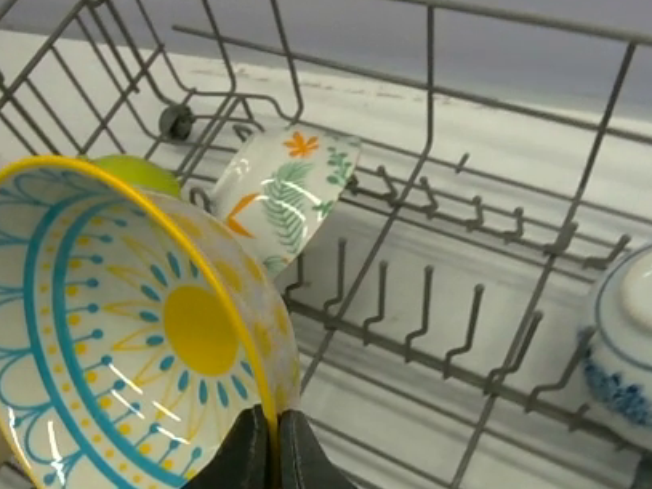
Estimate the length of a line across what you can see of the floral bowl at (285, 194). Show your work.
True size ≈ 6.4 cm
Edge pixels: (237, 150), (326, 216)
Size in pixels = sqrt((326 - 237)^2 + (216 - 150)^2) = 111 px
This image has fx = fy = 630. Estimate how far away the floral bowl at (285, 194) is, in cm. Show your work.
Depth = focal length * true size / size in pixels = 630 * 6.4 / 111 = 36.3 cm
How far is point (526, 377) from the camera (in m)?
0.376
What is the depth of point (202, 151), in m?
0.521
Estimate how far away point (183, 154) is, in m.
0.538
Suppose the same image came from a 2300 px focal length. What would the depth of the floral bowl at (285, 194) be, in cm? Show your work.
Depth = focal length * true size / size in pixels = 2300 * 6.4 / 111 = 132.6 cm
